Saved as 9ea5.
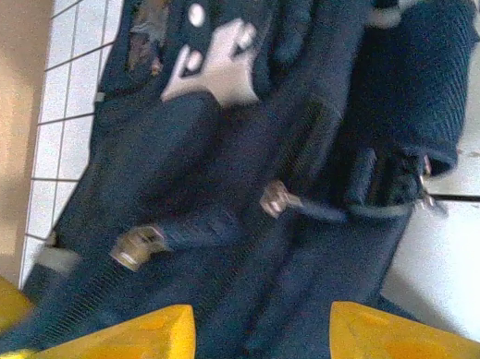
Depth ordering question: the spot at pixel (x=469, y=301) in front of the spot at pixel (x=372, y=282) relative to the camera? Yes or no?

no

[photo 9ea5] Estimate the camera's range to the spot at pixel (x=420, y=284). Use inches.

approx. 9.0 in

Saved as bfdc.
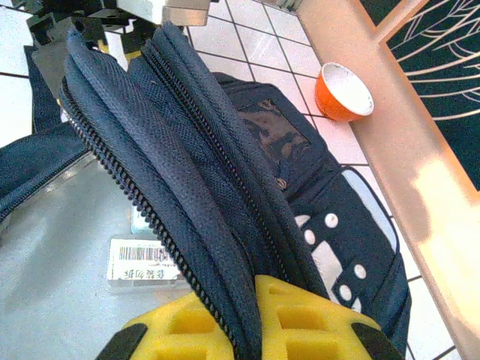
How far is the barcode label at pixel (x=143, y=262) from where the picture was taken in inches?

approx. 8.9 in

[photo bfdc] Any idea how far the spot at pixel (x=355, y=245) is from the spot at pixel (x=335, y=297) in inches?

approx. 2.7 in

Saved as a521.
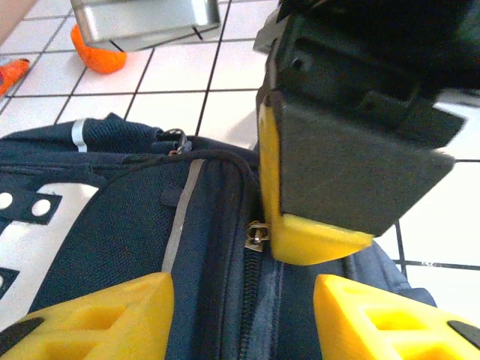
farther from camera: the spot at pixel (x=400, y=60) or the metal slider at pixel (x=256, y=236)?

the metal slider at pixel (x=256, y=236)

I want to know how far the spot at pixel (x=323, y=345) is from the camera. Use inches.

approx. 3.4 in

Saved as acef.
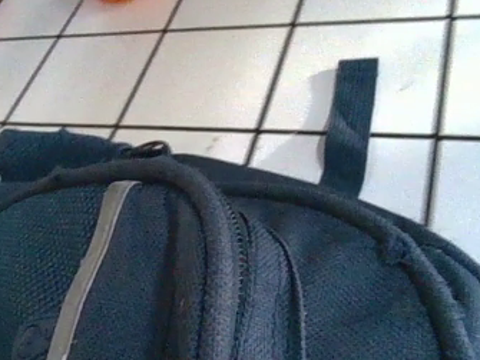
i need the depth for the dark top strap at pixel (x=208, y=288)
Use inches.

approx. 3.7 in

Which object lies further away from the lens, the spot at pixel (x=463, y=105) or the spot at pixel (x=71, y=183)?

the spot at pixel (x=463, y=105)

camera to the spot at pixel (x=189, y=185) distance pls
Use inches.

approx. 4.6 in

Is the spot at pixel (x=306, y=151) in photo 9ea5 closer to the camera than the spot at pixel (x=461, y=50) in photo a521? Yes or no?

no

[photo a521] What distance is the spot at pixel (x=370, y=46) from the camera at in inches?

approx. 3.3 in

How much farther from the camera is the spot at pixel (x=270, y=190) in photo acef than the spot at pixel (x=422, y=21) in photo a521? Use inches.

3.5 in

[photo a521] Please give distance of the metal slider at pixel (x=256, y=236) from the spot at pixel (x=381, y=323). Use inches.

approx. 2.5 in

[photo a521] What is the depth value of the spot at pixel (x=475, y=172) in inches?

approx. 10.4 in

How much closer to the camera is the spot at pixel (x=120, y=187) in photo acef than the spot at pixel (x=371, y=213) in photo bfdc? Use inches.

7.9 in

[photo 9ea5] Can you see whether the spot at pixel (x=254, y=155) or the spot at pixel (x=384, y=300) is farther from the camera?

the spot at pixel (x=384, y=300)

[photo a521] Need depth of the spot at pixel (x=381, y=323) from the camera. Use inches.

approx. 2.9 in

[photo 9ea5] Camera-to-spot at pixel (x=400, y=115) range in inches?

approx. 7.4 in

